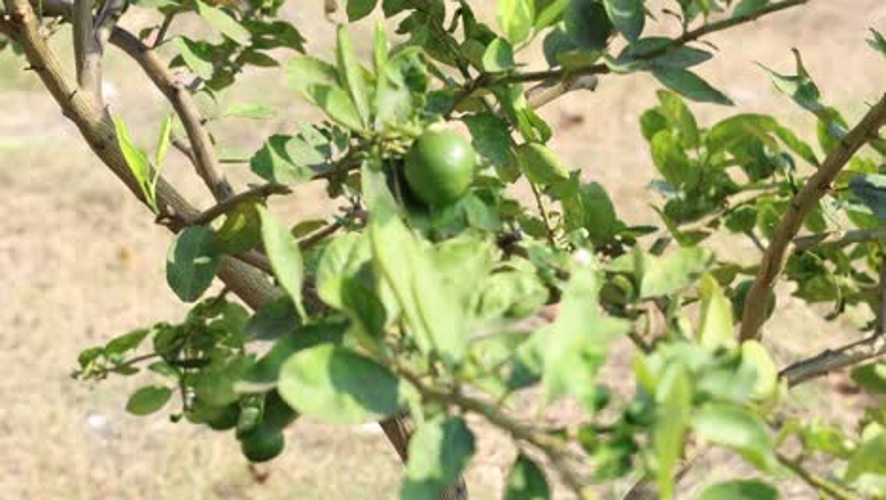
**Question:** Check whether the green lime @ 440,167 measures more than 0.099 m from side to side. Answer yes or no.
**Answer:** No

**Question:** Jaw opening for the small green leaf @ 337,387? Round it. Reply in plain English.
**Answer:** Something like 0.04 m.

**Question:** Give the 3D distance separating the green lime @ 440,167 and the green leaf @ 417,288. Round it. Reply in plain English.
**Answer:** Approximately 0.16 m.

